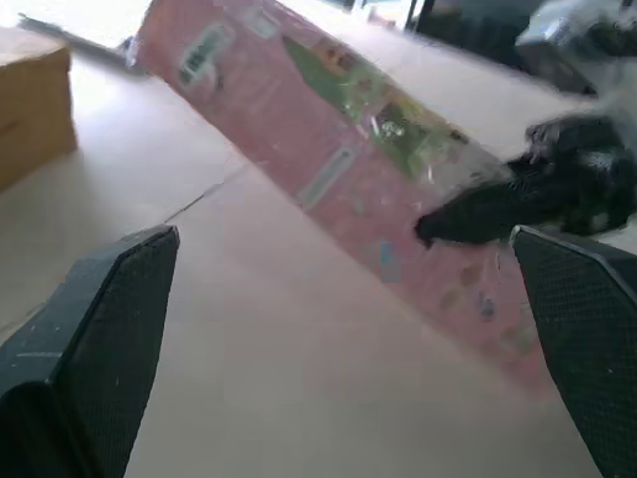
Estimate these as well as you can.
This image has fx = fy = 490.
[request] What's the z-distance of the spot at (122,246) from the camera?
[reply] Roughly 0.081 metres from the viewpoint.
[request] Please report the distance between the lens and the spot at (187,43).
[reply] Close to 0.275 metres.
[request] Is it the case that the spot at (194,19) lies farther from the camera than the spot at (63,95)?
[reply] nope
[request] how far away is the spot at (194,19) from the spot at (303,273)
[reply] Estimated: 0.171 metres.
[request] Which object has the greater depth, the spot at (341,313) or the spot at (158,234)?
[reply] The spot at (341,313) is farther.
